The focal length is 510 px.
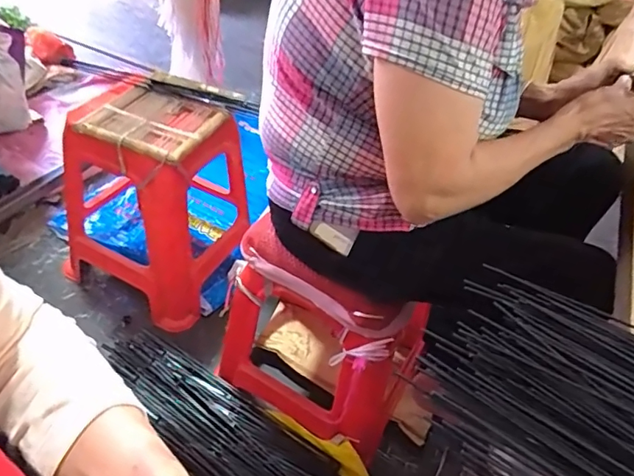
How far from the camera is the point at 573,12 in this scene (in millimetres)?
1895

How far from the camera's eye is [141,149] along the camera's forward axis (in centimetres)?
99.0

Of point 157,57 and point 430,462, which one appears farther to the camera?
point 157,57

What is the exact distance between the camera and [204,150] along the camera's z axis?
1173mm

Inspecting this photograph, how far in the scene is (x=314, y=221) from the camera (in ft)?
2.323

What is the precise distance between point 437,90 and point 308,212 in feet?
0.827

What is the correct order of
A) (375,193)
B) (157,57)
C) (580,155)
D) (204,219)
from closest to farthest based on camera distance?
(375,193) < (580,155) < (204,219) < (157,57)

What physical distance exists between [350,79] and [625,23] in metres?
1.562

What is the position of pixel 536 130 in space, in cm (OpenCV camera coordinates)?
(26.5, -13.0, 61.8)

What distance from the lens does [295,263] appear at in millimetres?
823

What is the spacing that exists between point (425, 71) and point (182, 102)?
0.737m

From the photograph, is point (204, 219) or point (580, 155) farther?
point (204, 219)

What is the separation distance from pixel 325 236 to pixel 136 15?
2.173 m

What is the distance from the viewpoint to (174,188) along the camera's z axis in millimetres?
1033

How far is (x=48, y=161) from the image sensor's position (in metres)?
1.615

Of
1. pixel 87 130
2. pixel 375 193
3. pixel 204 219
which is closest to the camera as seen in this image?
pixel 375 193

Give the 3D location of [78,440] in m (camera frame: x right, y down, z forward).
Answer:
(-0.139, 0.118, 0.298)

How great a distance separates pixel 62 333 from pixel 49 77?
1812 millimetres

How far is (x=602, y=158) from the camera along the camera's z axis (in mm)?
863

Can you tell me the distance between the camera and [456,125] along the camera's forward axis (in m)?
0.553

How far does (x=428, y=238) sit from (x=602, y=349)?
31.8 centimetres

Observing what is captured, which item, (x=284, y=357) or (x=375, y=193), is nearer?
(x=375, y=193)

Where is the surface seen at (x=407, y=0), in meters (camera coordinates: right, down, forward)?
(0.090, -0.236, 0.507)
